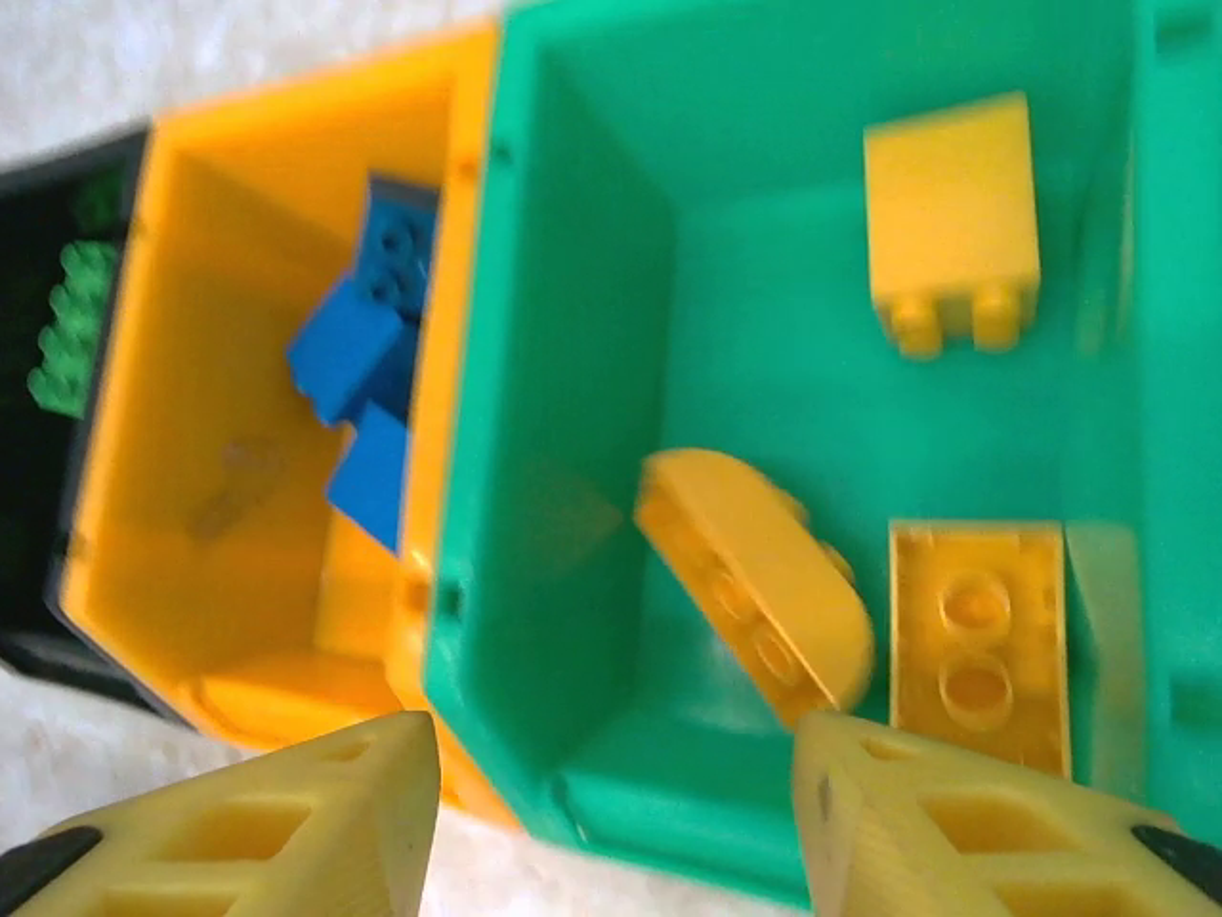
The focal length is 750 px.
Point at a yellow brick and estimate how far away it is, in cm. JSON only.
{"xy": [948, 172], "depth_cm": 15.4}
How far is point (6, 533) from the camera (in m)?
0.277
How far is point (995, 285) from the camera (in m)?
0.149
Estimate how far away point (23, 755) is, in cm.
33.2
